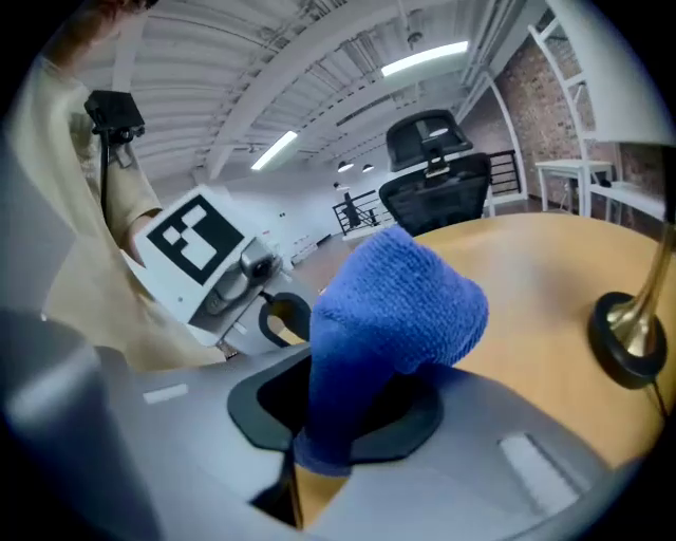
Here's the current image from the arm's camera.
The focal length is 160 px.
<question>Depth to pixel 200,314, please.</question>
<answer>9.7 cm</answer>
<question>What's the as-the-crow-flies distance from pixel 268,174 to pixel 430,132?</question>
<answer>419.3 cm</answer>
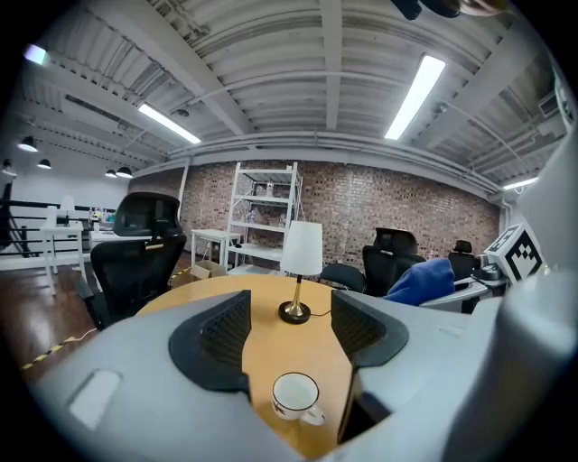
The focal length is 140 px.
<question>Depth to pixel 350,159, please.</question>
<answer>221.2 cm</answer>
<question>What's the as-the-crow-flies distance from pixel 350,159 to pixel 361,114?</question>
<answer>80.7 cm</answer>
